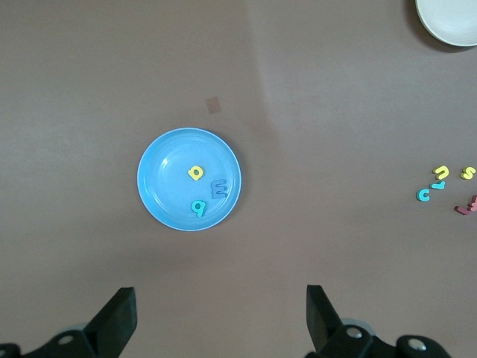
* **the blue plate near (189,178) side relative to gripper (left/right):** left
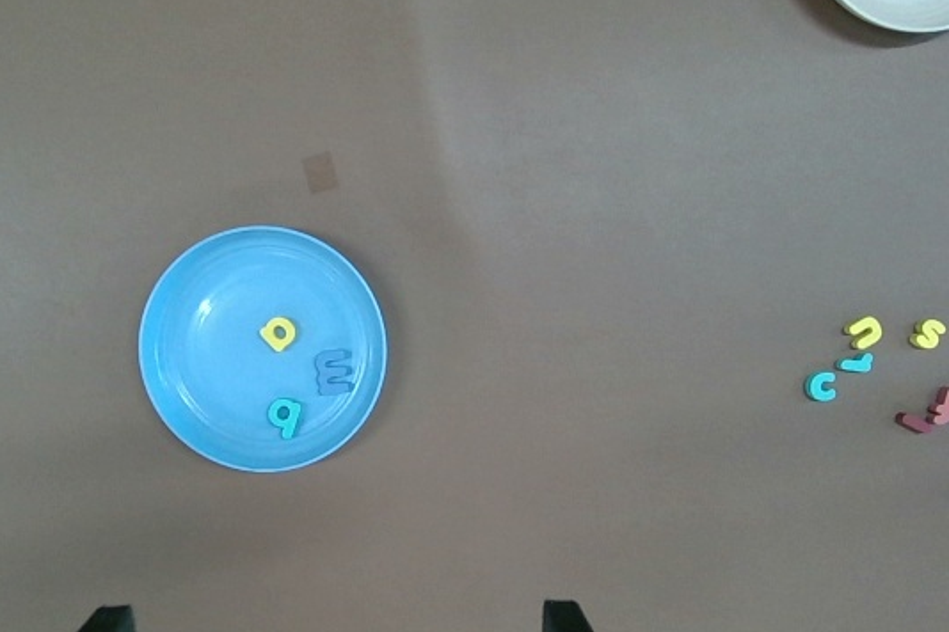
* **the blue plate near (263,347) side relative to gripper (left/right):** left
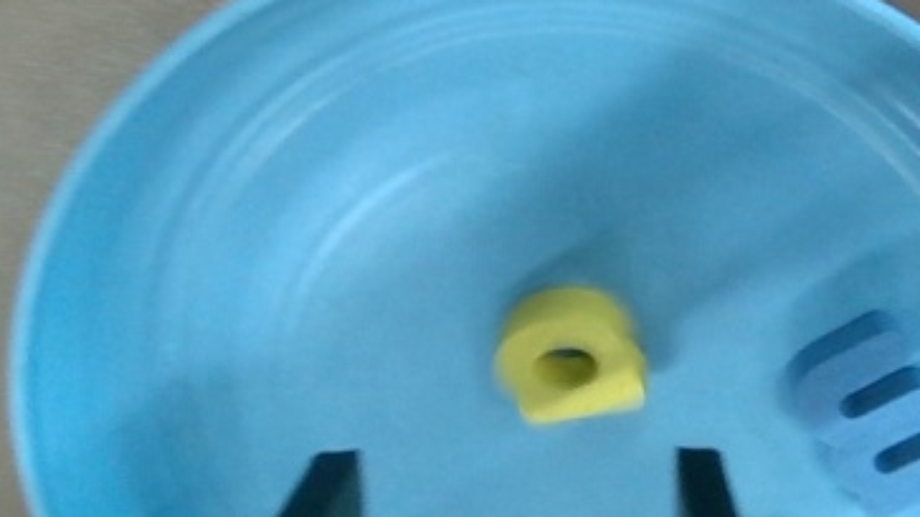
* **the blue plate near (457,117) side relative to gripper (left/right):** left
